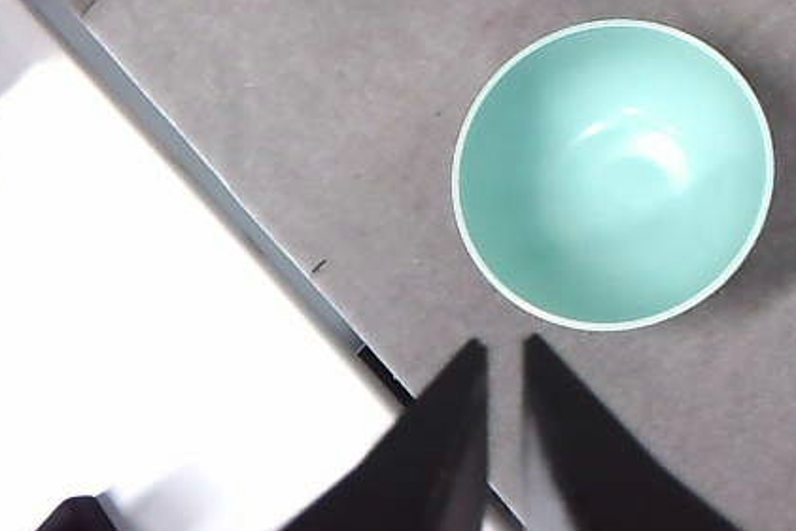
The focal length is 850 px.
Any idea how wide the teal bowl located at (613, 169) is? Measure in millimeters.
117 mm

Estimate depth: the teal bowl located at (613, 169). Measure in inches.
14.6 in

